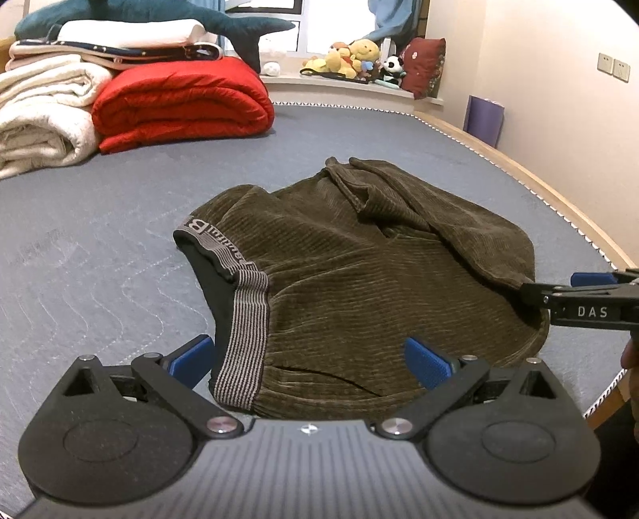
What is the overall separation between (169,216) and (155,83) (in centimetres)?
46.8

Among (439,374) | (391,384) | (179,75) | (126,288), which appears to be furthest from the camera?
(179,75)

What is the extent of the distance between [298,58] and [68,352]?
1.76 m

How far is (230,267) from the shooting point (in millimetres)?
349

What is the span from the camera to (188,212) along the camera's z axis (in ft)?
1.52

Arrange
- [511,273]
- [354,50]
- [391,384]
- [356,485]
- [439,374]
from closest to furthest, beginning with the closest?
[356,485], [439,374], [391,384], [511,273], [354,50]

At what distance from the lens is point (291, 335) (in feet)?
0.95

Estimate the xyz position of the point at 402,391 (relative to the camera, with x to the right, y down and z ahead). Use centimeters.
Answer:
(8.3, 11.4, 25.5)

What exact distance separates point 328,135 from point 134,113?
59.6 cm

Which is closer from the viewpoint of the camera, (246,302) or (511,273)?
(246,302)

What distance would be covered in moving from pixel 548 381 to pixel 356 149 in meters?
0.82

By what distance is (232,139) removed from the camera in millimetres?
779

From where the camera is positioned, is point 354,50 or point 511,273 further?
point 354,50

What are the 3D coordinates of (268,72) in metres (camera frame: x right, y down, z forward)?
(-0.207, -0.893, 1.114)

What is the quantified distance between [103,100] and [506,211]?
3.624 feet

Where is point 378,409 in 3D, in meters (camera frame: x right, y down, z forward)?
(0.057, 0.124, 0.240)

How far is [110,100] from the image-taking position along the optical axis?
1.896 ft

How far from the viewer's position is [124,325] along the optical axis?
281 millimetres

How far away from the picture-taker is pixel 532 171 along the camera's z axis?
1.03 metres

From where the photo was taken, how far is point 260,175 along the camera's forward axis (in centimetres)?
59.2

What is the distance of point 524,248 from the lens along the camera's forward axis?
42.9 centimetres

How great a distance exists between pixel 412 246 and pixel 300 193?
234mm

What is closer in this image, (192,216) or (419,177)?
(192,216)
